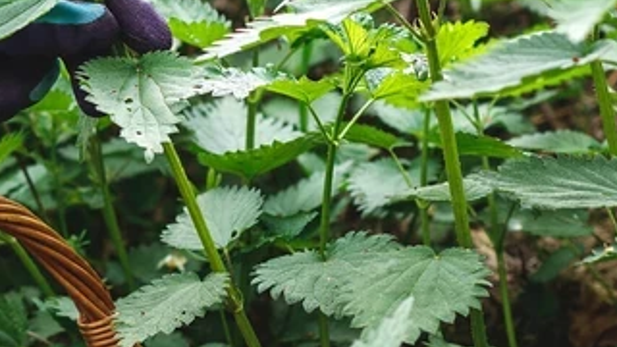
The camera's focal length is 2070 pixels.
> I want to know how far the nettle leaf @ (378, 280) is from the camera.
A: 905mm
B: 1723mm
A
> I'd like the real length of the nettle leaf @ (378, 280), please.
A: 102mm
B: 28mm
C: 194mm
D: 53mm
A
> Report the point-to-point distance between the green stem @ (454, 189) and the nettle leaf @ (378, 280).
A: 30mm
B: 57mm
B
